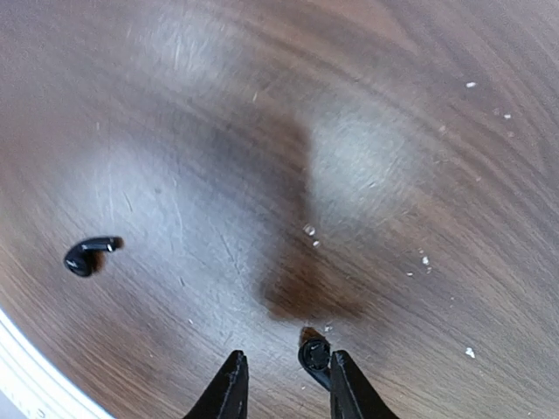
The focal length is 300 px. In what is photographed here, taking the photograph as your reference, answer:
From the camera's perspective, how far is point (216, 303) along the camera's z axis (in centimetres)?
12.1

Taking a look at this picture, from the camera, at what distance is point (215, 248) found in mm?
117

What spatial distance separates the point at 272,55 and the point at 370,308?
0.359ft

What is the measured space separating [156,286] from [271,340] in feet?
0.19

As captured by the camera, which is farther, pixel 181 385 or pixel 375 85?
pixel 181 385

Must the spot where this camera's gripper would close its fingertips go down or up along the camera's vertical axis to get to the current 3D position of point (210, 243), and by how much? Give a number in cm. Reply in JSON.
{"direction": "up", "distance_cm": 4.0}

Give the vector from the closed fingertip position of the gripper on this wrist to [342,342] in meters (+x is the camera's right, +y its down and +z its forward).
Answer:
(0.024, 0.005, 0.027)

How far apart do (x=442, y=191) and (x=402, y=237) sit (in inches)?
0.98

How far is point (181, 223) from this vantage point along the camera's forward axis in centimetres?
11.7

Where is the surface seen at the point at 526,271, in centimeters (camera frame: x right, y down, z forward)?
(11.7, 3.1, 10.8)

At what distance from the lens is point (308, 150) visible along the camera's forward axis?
0.11 m

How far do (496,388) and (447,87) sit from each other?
16.4 cm

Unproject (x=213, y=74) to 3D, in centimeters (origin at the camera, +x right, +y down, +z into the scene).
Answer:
(-2.8, -5.3, 10.7)

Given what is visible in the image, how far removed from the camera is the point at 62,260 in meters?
0.13

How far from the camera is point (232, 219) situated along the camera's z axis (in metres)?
0.12

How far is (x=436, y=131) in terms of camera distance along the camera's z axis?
10.3cm

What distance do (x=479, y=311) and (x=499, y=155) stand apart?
0.234ft

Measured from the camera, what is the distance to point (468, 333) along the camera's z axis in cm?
11.4

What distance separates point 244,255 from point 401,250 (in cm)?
6.3

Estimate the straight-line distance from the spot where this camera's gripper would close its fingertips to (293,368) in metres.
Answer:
0.04

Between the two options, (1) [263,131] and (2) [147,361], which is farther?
(2) [147,361]

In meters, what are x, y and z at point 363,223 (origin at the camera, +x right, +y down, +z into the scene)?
(0.031, 0.006, 0.111)

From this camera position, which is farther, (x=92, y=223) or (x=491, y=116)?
(x=92, y=223)

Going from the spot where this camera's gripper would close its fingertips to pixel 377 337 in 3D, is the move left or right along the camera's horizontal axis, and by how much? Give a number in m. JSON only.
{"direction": "right", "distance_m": 0.040}

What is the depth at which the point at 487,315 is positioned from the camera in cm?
11.2
